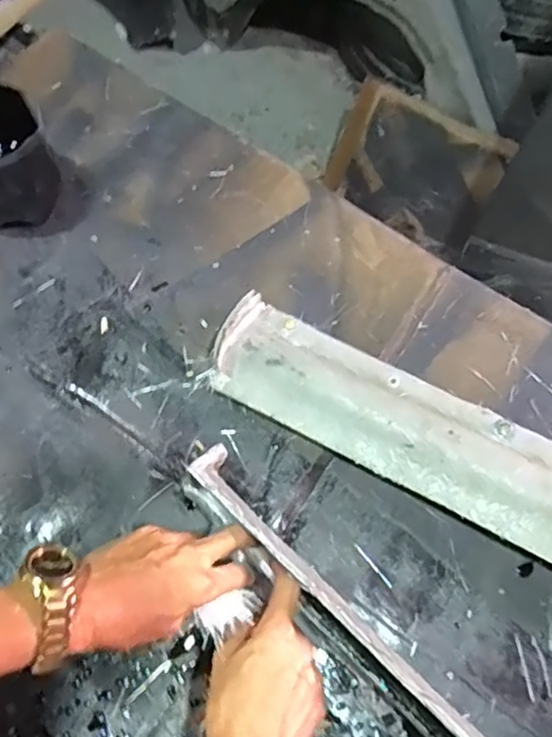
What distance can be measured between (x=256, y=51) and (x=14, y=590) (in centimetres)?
161.0

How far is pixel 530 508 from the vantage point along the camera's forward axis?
1.861 feet

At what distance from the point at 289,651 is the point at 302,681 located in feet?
0.066

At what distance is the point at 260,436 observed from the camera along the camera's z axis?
2.007 feet

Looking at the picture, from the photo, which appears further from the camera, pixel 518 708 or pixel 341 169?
pixel 341 169

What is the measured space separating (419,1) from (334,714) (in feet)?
4.193

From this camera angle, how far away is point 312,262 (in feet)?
2.260

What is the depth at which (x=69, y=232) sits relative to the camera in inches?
26.39

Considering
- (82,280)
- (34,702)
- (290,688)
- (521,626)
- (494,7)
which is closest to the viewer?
(290,688)

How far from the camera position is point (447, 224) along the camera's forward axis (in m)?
1.455

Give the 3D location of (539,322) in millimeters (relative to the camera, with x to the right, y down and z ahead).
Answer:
(285, -51, 684)

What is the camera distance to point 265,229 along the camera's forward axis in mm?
696

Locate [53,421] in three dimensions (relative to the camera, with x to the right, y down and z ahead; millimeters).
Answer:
(-213, 50, 593)

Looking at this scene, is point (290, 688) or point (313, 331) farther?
point (313, 331)

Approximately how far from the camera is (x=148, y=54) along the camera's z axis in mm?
1616

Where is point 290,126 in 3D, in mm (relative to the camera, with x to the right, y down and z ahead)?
(37, -652, 1644)

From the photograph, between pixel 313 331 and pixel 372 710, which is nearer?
pixel 372 710

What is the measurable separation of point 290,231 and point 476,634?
17.24 inches

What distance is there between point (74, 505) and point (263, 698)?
242 mm

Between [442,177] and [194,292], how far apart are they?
948 millimetres

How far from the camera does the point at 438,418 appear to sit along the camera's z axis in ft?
1.953

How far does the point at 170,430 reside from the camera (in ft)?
1.982

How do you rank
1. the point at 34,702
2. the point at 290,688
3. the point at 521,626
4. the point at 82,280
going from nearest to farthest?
the point at 290,688 → the point at 34,702 → the point at 521,626 → the point at 82,280
